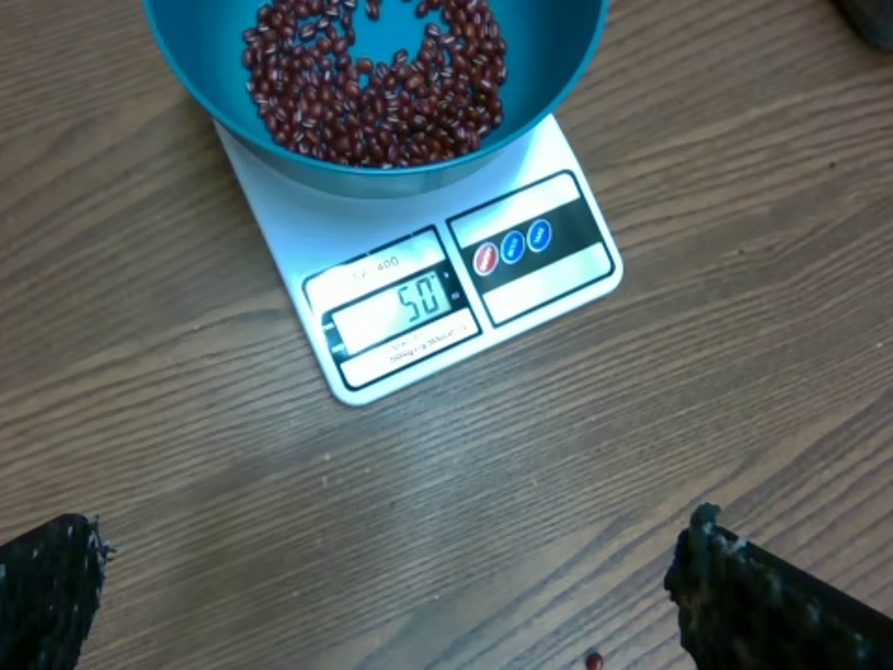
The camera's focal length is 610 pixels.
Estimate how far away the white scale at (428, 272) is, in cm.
29.5
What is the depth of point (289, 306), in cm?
29.4
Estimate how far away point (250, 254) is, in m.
0.298
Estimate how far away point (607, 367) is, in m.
0.299
